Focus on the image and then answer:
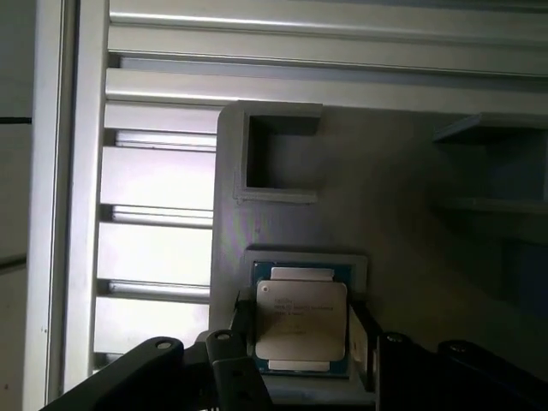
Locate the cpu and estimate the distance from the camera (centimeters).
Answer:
[301,321], 15.7 centimeters

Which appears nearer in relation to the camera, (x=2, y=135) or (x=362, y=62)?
(x=362, y=62)

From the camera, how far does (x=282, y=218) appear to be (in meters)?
0.168

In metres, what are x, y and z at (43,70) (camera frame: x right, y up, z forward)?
(-0.119, 0.072, 0.172)

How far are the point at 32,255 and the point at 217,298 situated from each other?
3.94 inches

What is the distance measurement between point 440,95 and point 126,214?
0.173 meters

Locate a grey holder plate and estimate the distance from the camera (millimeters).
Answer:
[402, 197], 168 millimeters

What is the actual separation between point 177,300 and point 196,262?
23mm

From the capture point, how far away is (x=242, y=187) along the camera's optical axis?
130 millimetres

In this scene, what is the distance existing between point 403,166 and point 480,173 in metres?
0.039

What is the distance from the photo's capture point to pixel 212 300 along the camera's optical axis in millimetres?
170

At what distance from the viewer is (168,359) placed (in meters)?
0.096

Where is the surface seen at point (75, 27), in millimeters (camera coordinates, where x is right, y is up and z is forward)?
(-105, 96, 176)

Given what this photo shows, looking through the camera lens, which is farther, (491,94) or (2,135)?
(2,135)

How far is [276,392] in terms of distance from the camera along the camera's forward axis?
0.520 feet

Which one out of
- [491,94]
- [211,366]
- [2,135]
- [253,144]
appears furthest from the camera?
[2,135]

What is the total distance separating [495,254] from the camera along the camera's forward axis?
0.168m

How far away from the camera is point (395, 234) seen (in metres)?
0.169

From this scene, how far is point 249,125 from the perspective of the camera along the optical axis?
0.133 metres
